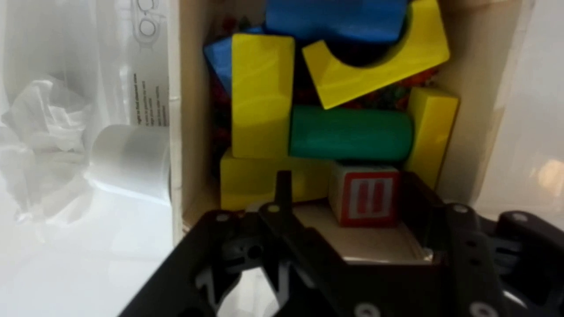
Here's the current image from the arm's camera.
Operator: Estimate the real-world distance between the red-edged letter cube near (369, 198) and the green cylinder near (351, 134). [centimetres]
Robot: 3.2 cm
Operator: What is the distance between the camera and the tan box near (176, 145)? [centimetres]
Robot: 13.1 cm
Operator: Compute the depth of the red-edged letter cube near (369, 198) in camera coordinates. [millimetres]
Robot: 157 mm
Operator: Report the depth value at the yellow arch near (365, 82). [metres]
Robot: 0.146 m
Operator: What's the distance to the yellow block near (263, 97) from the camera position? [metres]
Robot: 0.149 m
